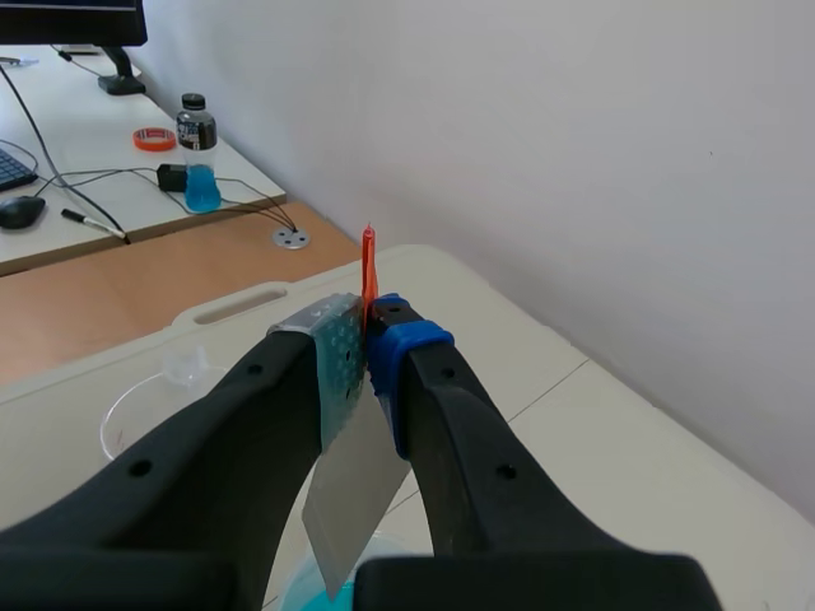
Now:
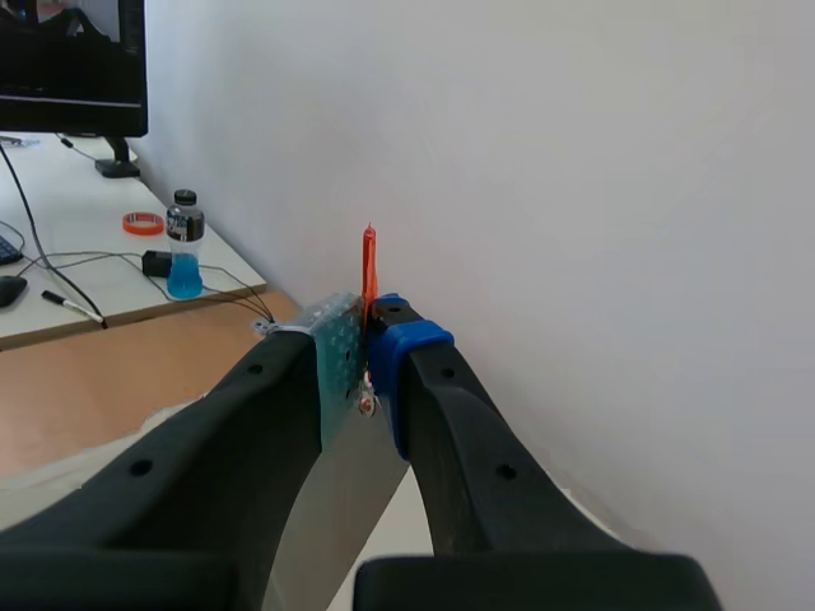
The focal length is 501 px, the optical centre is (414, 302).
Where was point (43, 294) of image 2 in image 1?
[63, 213]
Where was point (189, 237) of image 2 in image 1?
[202, 145]
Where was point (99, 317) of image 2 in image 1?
[121, 233]
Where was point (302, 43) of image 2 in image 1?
out of view
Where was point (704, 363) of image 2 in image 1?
[763, 233]
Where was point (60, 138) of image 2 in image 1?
[57, 50]
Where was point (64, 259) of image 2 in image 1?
[79, 177]
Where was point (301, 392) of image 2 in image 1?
on the gripper
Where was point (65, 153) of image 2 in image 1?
[65, 67]
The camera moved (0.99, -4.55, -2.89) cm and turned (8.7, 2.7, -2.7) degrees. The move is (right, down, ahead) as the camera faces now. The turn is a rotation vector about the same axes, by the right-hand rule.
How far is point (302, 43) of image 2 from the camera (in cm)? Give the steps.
Match in image 1: out of view, so can't triangulate
Depth ≈ 91.8 cm
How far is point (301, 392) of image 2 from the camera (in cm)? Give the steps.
Match in image 1: it moves with the camera, so can't triangulate
Depth ≈ 9.5 cm
